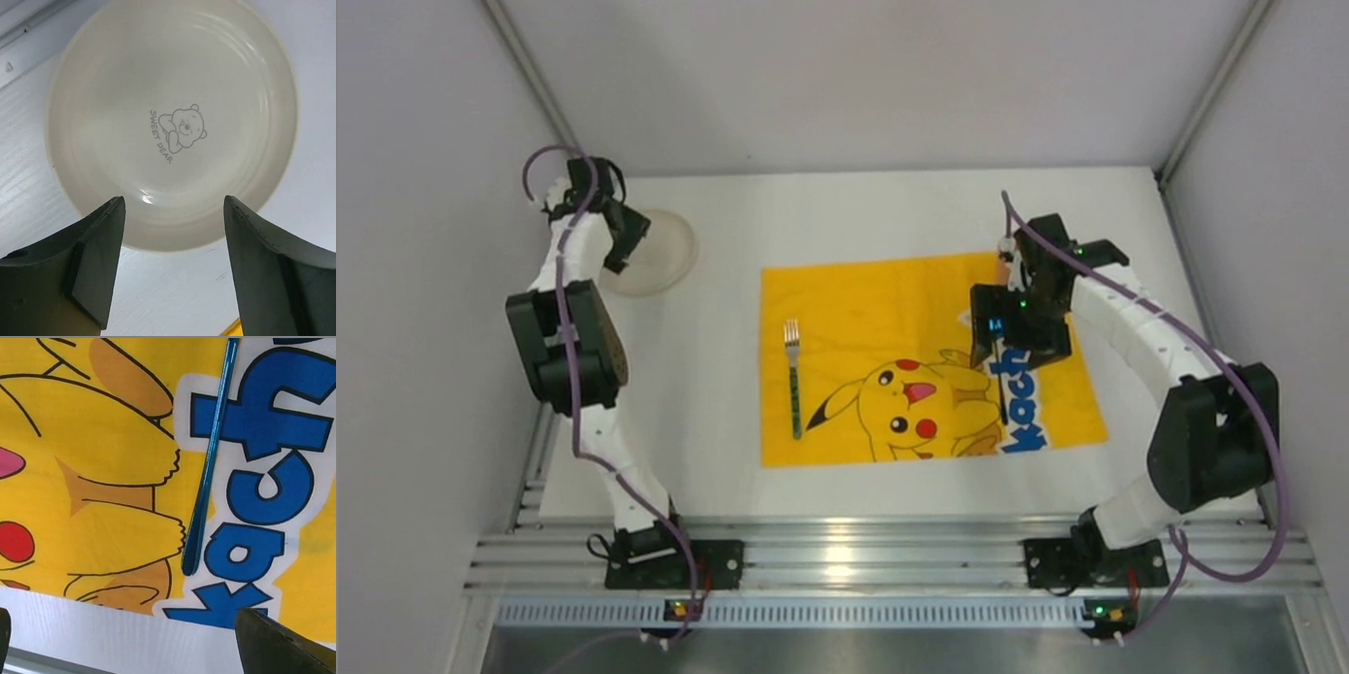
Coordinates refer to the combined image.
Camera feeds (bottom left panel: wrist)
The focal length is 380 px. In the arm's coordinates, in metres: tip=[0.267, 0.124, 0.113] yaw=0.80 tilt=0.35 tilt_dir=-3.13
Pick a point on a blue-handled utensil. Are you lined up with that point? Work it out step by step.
Blue-handled utensil: at (209, 451)
Where the gripper would land: (163, 503)
Gap right in the image ≈ 0.022 m
Gap up in the image ≈ 0.034 m
Image right, in the arm's axes = (cos(yaw), sin(yaw)) = (cos(0.80), sin(0.80)) = (0.697, 0.717)
Image up, in the arm's axes = (-sin(yaw), cos(yaw)) = (-0.717, 0.697)
Move = gap right × image right + gap up × image up = 0.022 × (0.697, 0.717) + 0.034 × (-0.717, 0.697) = (-0.009, 0.039) m
Target = tip + move = (0.267, 0.124) + (-0.009, 0.039) = (0.258, 0.163) m
Distance to move = √((-0.009)² + 0.039²) = 0.040 m
Lined up (within 0.02 m)? 0.040 ≥ 0.02, so no
